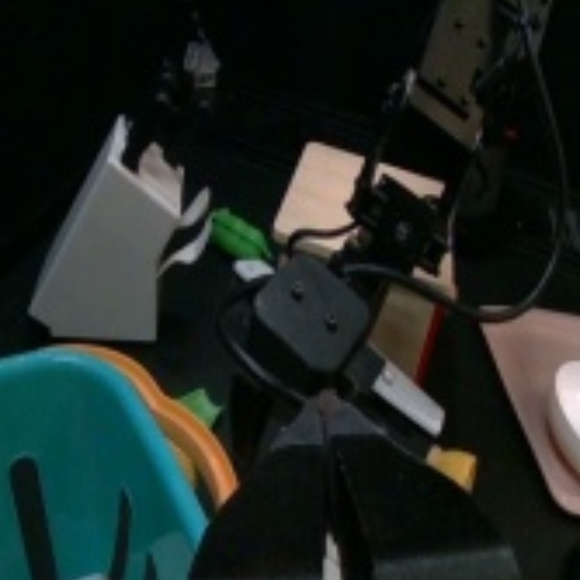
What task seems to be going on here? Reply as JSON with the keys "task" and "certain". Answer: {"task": "a robot arm seems to be handling toy kitchen items on a dark surface", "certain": false}
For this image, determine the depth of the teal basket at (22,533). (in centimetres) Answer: Approximately 30.4 cm
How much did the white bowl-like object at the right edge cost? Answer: I can't tell what it cost, because nothing in the photo shows its price.
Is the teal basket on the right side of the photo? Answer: No, the teal basket is at the lower left.
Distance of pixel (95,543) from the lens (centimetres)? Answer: Approximately 31.0 cm
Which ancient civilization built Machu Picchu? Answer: Machu Picchu was built by the Inca in the 15th century.
